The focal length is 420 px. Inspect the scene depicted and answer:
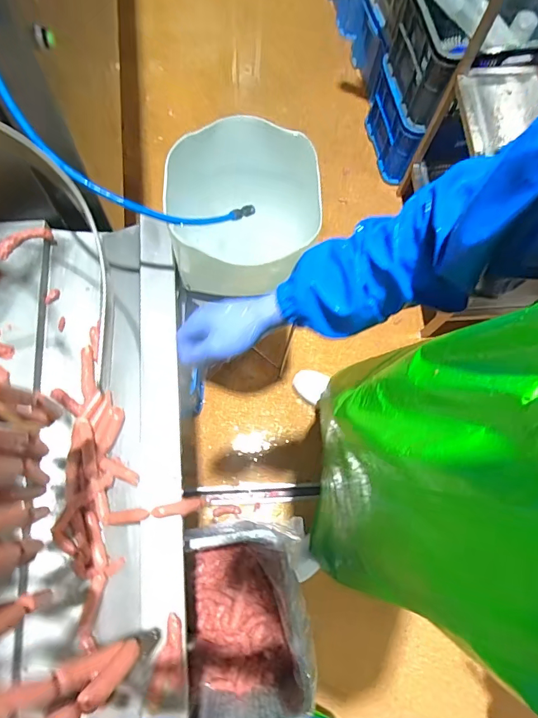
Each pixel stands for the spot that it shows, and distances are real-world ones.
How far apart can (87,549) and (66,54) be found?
4.392 ft

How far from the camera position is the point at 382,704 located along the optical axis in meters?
1.149

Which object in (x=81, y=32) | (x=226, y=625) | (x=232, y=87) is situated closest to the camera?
(x=226, y=625)

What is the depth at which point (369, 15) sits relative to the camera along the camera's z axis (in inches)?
67.51

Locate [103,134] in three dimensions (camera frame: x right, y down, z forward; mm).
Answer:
(-543, -729, 1422)

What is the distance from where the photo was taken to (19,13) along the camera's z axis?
0.682 meters

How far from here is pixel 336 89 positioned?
1.861m

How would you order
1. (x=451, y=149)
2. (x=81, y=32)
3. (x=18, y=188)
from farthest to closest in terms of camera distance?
(x=451, y=149) > (x=81, y=32) > (x=18, y=188)

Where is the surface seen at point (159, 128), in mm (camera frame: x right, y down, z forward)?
(-438, -908, 1740)

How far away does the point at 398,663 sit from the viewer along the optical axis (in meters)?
1.208

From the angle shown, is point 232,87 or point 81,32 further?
point 232,87

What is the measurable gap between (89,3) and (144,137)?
0.409 metres

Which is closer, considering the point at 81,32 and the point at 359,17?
the point at 81,32

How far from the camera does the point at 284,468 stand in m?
1.380

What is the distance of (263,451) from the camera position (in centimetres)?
139.3

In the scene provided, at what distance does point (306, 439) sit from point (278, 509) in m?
0.248

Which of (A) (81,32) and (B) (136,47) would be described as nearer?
(A) (81,32)

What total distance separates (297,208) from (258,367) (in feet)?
2.001

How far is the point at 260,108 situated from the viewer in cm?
184.8

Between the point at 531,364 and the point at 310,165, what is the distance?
0.745m

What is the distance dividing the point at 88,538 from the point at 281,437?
77.9 cm

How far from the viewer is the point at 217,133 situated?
2.664 feet

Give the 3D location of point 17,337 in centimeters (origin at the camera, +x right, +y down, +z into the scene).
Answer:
(-49.1, -4.0, 80.4)
